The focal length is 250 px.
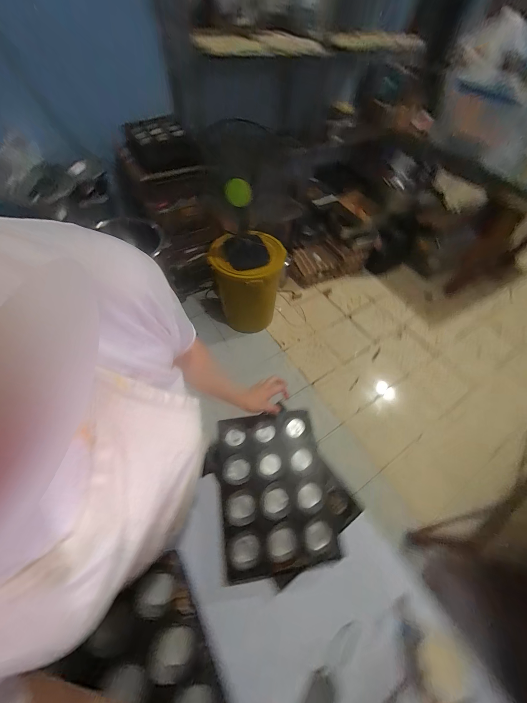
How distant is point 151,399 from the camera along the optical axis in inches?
9.77

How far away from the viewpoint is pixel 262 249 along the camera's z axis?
4.633 ft

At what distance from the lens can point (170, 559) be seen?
507mm

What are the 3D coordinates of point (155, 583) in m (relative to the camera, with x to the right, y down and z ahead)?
(-0.207, 0.448, 0.476)

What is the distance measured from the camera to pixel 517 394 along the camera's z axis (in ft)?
5.562

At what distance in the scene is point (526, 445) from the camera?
1567 millimetres

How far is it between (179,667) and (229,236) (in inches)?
62.87

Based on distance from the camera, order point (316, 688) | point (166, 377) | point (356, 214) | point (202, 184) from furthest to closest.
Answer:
point (356, 214) > point (202, 184) > point (316, 688) > point (166, 377)

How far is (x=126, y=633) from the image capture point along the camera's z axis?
448 mm

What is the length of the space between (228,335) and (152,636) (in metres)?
1.549

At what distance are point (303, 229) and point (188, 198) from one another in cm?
104.2

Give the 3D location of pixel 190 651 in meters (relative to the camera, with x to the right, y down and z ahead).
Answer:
(-0.131, 0.538, 0.445)

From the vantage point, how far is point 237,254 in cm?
147.7

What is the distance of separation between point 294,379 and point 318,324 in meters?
0.619

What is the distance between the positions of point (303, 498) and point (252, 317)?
134.7cm

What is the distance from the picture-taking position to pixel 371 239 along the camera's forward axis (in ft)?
6.743

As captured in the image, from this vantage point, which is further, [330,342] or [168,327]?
[330,342]

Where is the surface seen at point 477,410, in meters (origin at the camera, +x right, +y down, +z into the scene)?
(1.524, 0.422, 1.756)

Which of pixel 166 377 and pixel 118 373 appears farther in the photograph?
pixel 166 377

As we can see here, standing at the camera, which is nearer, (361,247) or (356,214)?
(356,214)

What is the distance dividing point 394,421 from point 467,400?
641 mm

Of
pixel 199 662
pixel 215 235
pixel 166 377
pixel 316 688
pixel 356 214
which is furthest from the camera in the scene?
pixel 356 214

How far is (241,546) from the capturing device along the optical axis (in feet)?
1.823
